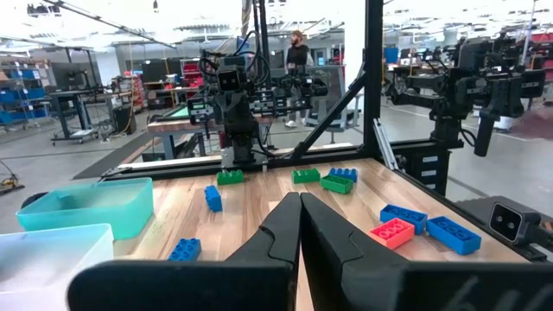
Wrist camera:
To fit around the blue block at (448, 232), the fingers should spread three centimetres.
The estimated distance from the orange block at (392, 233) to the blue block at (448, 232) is seven centimetres.
